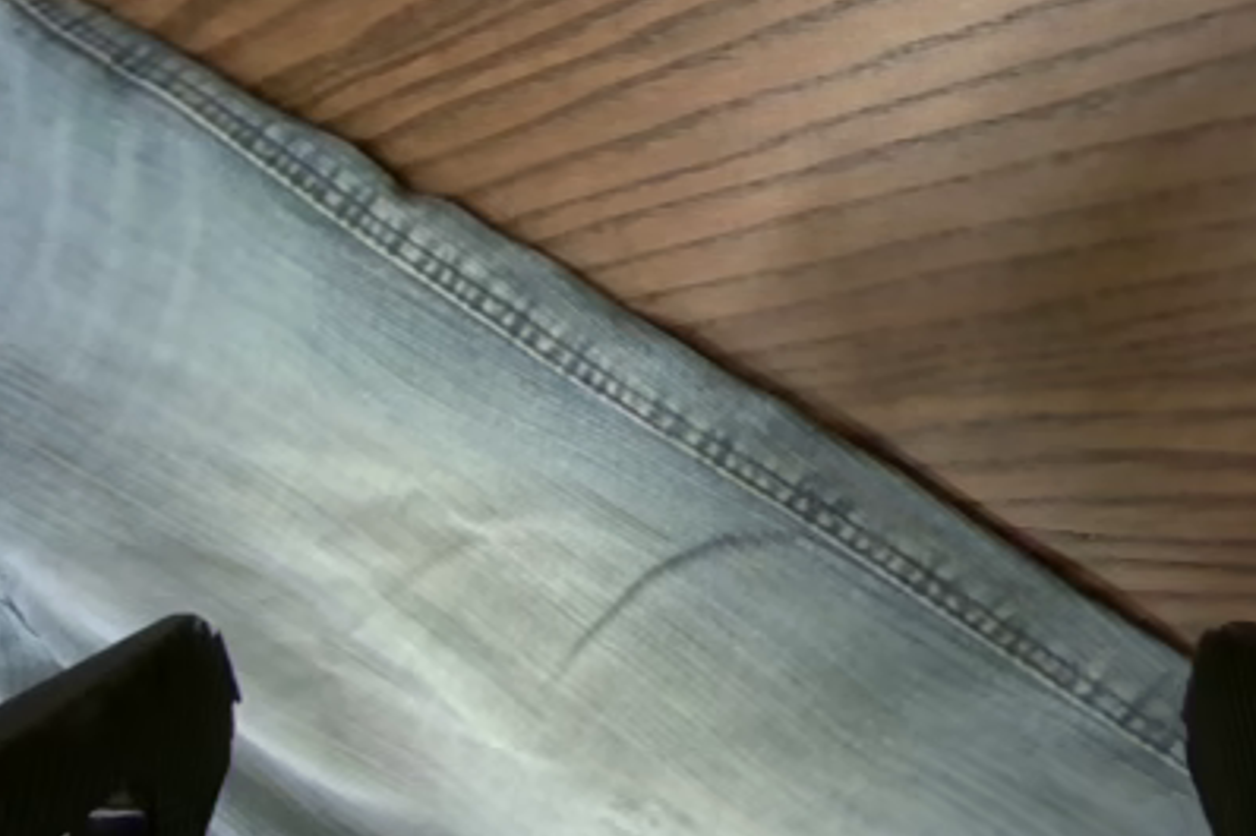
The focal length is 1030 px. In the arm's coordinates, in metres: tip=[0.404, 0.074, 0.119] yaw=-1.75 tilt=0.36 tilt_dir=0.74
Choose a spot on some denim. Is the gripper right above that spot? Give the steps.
Denim: at (143, 373)
Going straight down, the gripper lands at: (885, 344)
Gap right in the picture ≈ -0.202 m
Gap up in the picture ≈ -0.024 m
Picture right, in the arm's axes = (cos(yaw), sin(yaw)) = (cos(-1.75), sin(-1.75)) = (-0.178, -0.984)
Picture up, in the arm's axes = (-sin(yaw), cos(yaw)) = (0.984, -0.178)
Move = gap right · picture right + gap up · picture up = -0.202 · (-0.178, -0.984) + (-0.024) · (0.984, -0.178) = (0.012, 0.203) m
Goal = tip + move = (0.404, 0.074) + (0.012, 0.203) = (0.416, 0.277) m
Distance to move = √(0.012² + 0.203²) = 0.203 m
Lined up (within 0.02 m)? 0.203 ≥ 0.02, so no
